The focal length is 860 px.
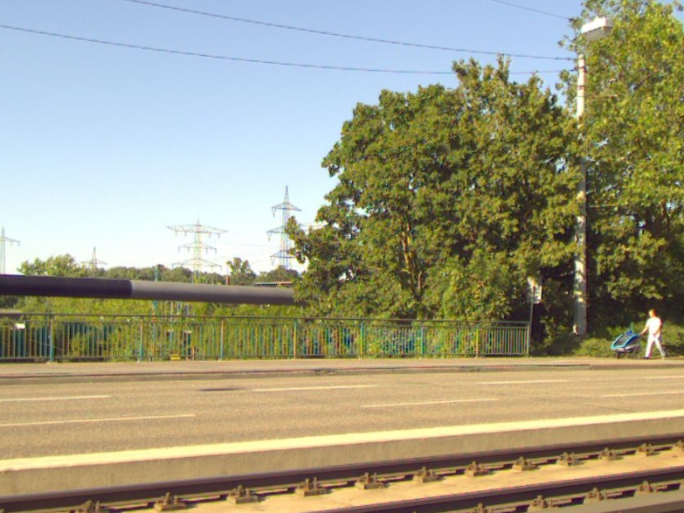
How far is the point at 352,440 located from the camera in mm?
9219

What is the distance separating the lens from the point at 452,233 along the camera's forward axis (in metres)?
36.4

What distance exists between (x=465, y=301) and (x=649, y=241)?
28.5ft

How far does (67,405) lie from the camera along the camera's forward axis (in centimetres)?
1274

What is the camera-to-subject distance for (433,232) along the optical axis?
3294 centimetres

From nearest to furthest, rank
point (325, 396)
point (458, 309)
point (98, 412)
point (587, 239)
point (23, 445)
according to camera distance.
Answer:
point (23, 445) → point (98, 412) → point (325, 396) → point (458, 309) → point (587, 239)

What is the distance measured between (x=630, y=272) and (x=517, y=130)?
689cm

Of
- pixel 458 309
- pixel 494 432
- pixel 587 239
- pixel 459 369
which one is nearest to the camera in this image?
pixel 494 432

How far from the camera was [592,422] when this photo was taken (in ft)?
37.7

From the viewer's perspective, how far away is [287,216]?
38991mm

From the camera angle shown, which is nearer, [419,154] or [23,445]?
[23,445]

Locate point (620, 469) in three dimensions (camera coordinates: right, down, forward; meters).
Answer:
(2.96, 2.21, 9.48)

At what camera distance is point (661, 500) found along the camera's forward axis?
7.20 m

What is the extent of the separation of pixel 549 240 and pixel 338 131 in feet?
32.5

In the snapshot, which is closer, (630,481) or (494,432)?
(630,481)

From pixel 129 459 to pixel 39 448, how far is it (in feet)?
5.37

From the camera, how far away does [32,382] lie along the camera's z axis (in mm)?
16775

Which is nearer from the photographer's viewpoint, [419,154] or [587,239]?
[419,154]

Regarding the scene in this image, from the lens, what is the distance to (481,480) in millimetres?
8663

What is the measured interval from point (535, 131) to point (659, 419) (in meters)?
26.8

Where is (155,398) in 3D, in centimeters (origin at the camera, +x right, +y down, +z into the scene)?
(-312, 228, 1411)

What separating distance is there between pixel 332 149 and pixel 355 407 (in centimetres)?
2701

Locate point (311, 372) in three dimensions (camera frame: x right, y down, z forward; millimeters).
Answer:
(-772, 2753, 21147)
